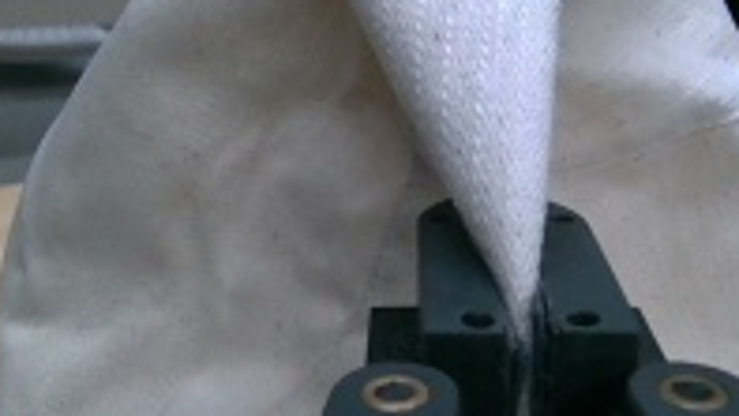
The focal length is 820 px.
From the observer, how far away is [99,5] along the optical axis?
144.6 cm

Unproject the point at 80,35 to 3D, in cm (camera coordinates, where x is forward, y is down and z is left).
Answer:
(189.3, -39.3, 65.5)

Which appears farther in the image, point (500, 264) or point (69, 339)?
point (69, 339)

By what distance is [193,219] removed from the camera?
0.142m

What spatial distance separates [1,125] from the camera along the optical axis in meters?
1.733

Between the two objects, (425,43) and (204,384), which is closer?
(425,43)

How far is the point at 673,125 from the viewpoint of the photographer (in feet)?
0.485

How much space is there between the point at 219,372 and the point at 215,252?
0.068ft

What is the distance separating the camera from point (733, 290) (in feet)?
0.474

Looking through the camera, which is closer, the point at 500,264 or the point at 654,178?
the point at 500,264

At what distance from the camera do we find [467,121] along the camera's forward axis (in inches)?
3.75

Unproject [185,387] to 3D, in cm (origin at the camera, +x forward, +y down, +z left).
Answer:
(14.2, 3.1, 3.1)

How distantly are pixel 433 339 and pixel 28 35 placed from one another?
77.32 inches

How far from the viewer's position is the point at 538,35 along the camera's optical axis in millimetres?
98

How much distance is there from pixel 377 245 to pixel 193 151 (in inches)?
1.37

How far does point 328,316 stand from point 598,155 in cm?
5.8

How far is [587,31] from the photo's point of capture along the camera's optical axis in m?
0.148

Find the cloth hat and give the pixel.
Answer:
(365,106)
